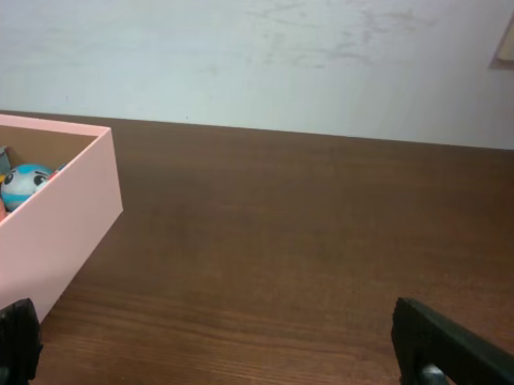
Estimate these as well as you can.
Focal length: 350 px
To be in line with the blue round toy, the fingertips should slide 7.3 inches to the left.
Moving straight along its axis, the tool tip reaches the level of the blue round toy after 10.0 inches.
